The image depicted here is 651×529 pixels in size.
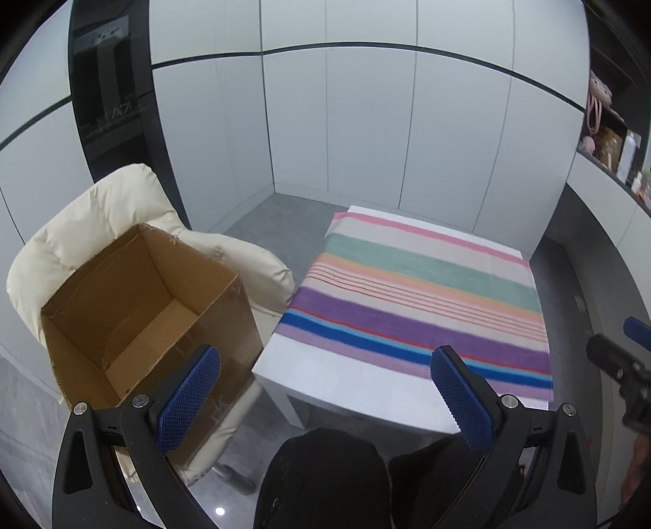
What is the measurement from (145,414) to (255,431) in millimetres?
815

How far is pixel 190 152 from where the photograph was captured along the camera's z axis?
101.9 cm

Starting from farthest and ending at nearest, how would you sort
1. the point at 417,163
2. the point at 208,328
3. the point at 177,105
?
1. the point at 417,163
2. the point at 177,105
3. the point at 208,328

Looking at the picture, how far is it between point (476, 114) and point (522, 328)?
1038mm

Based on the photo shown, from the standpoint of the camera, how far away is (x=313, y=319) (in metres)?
0.442

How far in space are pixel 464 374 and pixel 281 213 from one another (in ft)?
5.188

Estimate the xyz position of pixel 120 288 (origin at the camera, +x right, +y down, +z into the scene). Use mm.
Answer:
(-412, 43, 382)

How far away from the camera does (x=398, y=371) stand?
0.365m

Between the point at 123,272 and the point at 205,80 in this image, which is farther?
the point at 205,80

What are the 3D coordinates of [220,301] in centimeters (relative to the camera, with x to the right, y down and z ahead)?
(-11.8, 4.0, 26.2)

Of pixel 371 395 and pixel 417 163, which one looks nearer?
pixel 371 395

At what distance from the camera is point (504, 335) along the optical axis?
39.7 cm

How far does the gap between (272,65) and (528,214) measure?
1711 millimetres

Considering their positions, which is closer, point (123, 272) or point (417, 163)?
point (123, 272)

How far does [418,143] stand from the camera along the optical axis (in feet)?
3.752

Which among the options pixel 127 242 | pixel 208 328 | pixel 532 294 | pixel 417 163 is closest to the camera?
pixel 208 328

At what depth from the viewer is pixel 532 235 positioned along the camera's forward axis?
1.095m

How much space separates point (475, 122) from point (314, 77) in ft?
2.897

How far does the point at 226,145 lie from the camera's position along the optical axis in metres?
1.215

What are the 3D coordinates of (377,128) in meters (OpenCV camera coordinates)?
(0.279, -0.730, 1.190)

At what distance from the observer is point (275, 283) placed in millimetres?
467

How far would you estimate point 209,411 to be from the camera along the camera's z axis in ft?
0.962

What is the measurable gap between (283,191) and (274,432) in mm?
1541
